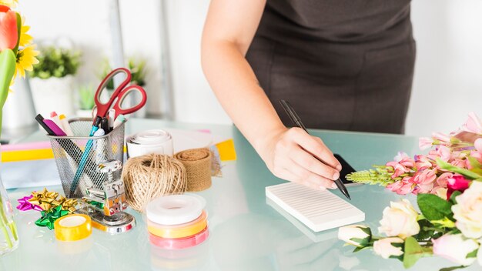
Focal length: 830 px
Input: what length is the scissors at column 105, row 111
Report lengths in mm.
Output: 175
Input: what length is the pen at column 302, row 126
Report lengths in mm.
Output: 150
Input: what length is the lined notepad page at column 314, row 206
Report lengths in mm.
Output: 119
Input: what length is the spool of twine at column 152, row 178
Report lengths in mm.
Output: 72
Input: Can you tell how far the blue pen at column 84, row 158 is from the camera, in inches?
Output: 39.0
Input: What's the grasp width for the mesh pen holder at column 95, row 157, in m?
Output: 0.098
